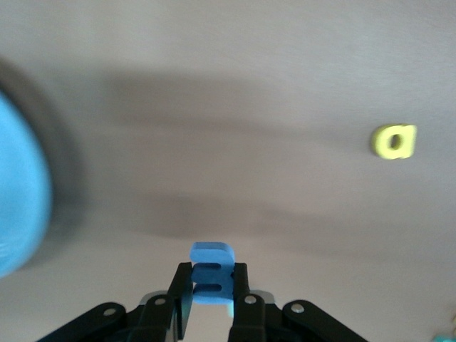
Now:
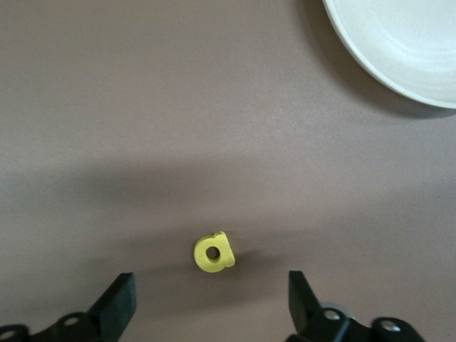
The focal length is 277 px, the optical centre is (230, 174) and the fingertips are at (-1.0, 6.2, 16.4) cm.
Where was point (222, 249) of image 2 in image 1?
[406, 138]
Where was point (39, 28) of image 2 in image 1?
out of view
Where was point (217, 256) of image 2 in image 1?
[398, 145]
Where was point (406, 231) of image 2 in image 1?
out of view
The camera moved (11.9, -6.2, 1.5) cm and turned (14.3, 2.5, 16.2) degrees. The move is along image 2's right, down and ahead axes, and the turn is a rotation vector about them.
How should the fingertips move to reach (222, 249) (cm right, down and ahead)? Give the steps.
Match in image 1: (406, 138)
Lens distortion: small
With the camera's turn undone = (406, 138) rotated by (-14.3, -2.5, -16.2) degrees = (379, 163)
Shift in x = 379 - 222 = 157 px
Pixels from centre = 379 - 230 = 149 px
Depth = (focal length * move right - pixels from centre * move ahead) / shift = (277 * 11.9 - 149 * 1.5) / 157 = (3296.3 - 223.5) / 157 = 3072.8 / 157 = 19.6 cm
Right of the camera = (x - centre x) * depth / focal length = (222 - 230) * 19.6 / 277 = -0.6 cm
Down from the camera = (y - centre y) * depth / focal length = (249 - 174) * 19.6 / 277 = 5.3 cm
From the fingertips = (right, down, depth) - fingertips = (-0.6, 5.3, 19.6) - (-1.0, 6.2, 16.4) = (0.4, -0.9, 3.2) cm
If I closed now, would that point be between the fingertips? no
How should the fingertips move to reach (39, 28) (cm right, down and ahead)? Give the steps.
Match in image 1: out of view, so can't triangulate
Depth ≈ 17.5 cm
Right of the camera ≈ -12.2 cm
Down from the camera ≈ -9.3 cm
From the fingertips = (right, down, depth) - fingertips = (-12.2, -9.3, 17.5) - (-1.0, 6.2, 16.4) = (-11.2, -15.5, 1.1) cm
If I closed now, would that point be between the fingertips? no
